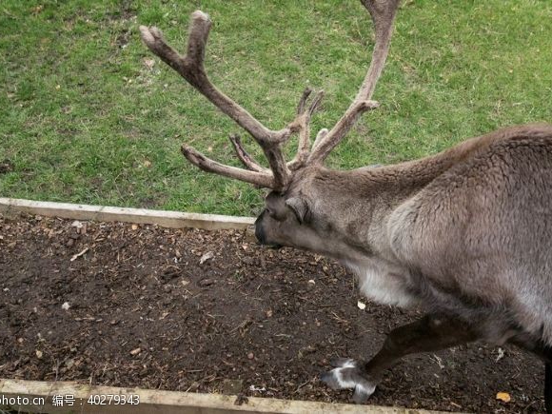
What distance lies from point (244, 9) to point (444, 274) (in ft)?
17.6

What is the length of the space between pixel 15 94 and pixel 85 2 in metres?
1.93

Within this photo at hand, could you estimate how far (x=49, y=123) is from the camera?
552cm

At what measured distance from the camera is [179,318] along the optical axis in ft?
12.5

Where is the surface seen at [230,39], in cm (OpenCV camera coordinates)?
(-58, -217, 657)

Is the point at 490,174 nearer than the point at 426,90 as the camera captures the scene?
Yes

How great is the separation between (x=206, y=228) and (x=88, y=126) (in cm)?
209

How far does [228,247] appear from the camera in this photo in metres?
4.27

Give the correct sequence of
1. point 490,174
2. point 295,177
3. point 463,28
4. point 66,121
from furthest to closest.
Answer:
point 463,28 → point 66,121 → point 295,177 → point 490,174

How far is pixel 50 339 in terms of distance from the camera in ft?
12.1

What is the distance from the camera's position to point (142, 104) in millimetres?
5738

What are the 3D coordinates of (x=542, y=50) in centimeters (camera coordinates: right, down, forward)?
(345, -202, 650)

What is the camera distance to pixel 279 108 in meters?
5.66

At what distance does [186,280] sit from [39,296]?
1.11 metres

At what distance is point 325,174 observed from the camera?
10.6 ft

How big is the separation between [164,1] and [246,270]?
4604mm

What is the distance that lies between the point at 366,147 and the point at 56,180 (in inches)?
124

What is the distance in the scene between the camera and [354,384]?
3458 mm

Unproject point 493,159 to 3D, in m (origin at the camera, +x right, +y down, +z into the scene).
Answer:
(1.17, -0.26, 2.71)

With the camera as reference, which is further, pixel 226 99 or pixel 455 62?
pixel 455 62

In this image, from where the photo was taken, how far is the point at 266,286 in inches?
159

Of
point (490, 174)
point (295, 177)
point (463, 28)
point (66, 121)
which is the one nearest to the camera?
point (490, 174)

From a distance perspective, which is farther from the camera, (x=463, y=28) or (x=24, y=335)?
(x=463, y=28)
